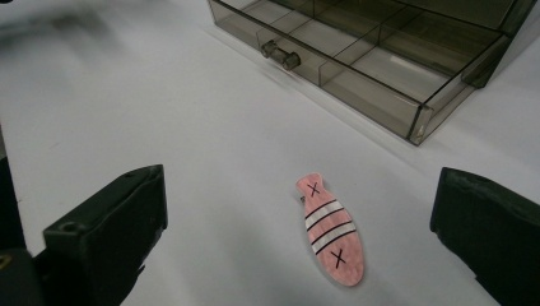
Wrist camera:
### What is the distance between the camera and the pink fish-shaped clip in centimeters? Round it. Just the number.
14

### Any idea how wide the pink fish-shaped clip is in centimeters? Round it. Just the number.
2

### Check the length of the pink fish-shaped clip. I need it in centimeters. Round it. Just the number.
6

